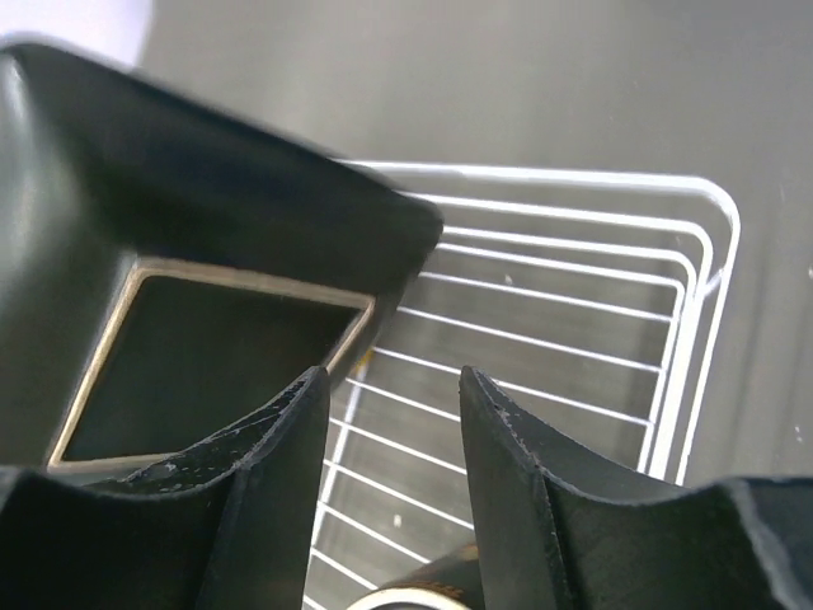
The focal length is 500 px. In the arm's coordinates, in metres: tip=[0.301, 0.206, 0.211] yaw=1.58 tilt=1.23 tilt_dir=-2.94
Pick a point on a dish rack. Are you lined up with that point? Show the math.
Dish rack: at (572, 282)
Where the gripper would land, going straight down: (548, 424)
Offset right in the picture ~ 0.024 m
Offset up in the picture ~ 0.090 m
Picture right, in the arm's axes = (cos(yaw), sin(yaw)) = (cos(1.58), sin(1.58)) = (-0.009, 1.000)
Picture up, in the arm's axes = (-sin(yaw), cos(yaw)) = (-1.000, -0.009)
Move = offset right * picture right + offset up * picture up = 0.024 * (-0.009, 1.000) + 0.090 * (-1.000, -0.009) = (-0.090, 0.023) m
Target = tip + move = (0.301, 0.206) + (-0.090, 0.023) = (0.211, 0.229) m
Distance to move = sqrt((-0.090)**2 + 0.023**2) = 0.093 m
Lined up (within 0.02 m)? 0.093 >= 0.02, so no
